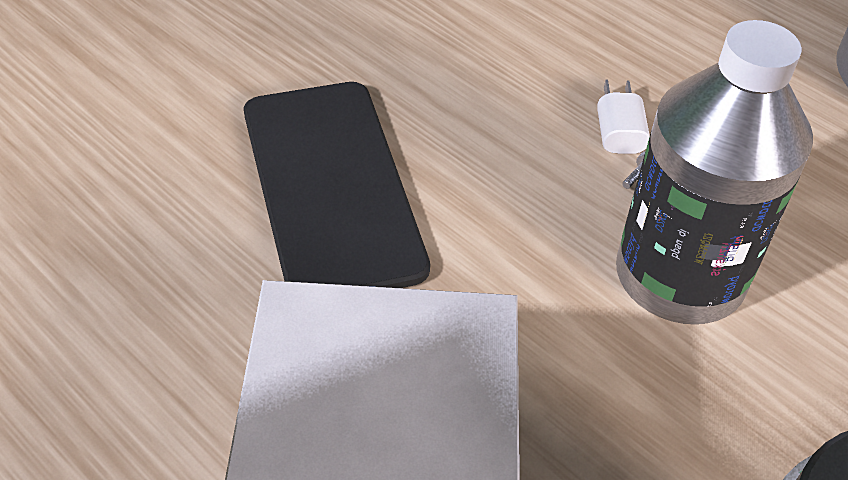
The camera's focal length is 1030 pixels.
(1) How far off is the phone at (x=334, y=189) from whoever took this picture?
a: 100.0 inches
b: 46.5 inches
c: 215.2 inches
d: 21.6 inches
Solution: d: 21.6 inches
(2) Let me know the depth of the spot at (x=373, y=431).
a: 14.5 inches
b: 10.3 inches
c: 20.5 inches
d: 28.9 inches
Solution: a: 14.5 inches
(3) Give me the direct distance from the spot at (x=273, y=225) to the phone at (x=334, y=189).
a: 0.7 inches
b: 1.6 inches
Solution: b: 1.6 inches
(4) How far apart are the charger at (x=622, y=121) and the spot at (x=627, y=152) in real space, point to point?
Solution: 0.7 inches
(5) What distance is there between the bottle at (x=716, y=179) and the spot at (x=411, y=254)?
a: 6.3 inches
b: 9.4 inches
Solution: a: 6.3 inches
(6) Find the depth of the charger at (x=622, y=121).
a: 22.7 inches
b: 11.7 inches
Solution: a: 22.7 inches
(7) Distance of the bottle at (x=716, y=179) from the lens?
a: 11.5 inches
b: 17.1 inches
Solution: b: 17.1 inches
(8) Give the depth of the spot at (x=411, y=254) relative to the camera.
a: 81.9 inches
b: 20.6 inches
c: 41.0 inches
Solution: b: 20.6 inches
